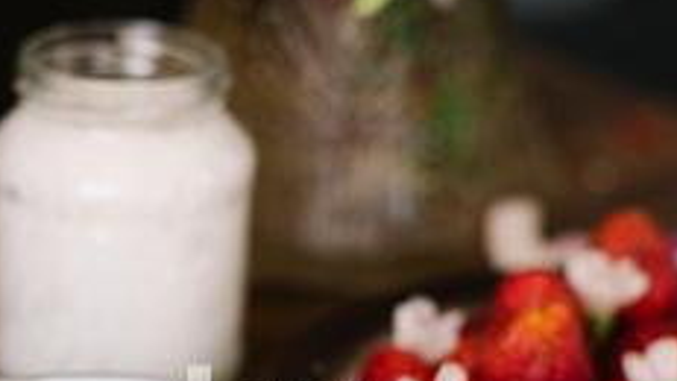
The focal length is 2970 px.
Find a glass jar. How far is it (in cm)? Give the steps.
Position in the image: (118, 206)
Edges: (112, 370), (124, 24)
Size in pixels = sqrt((124 - 112)^2 + (370 - 24)^2) = 346 px
True size ≈ 10.4 cm
Distance = focal length * true size / size in pixels = 2970 * 10.4 / 346 = 89.3 cm
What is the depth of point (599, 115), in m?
1.22
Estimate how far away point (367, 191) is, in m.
1.01
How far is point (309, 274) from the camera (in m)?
1.03
